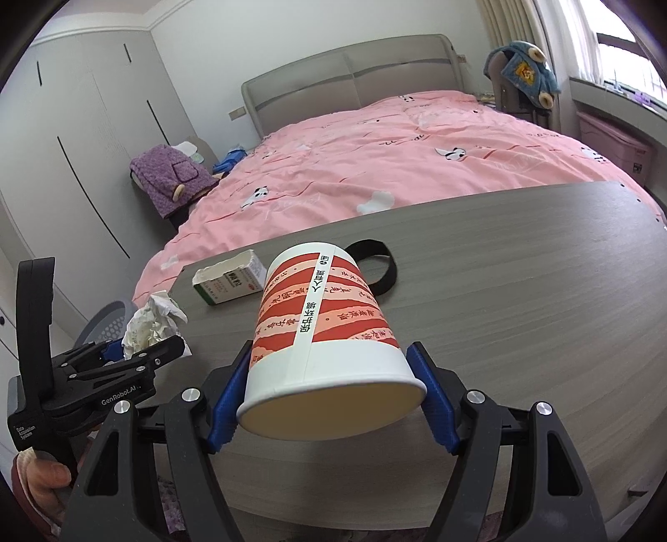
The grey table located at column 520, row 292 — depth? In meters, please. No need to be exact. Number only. 0.17
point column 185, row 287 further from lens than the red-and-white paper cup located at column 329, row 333 yes
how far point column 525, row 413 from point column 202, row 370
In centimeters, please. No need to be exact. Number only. 25
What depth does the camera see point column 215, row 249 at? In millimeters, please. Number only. 556
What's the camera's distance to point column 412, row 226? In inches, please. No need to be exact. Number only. 10
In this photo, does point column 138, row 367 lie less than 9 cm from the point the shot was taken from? no
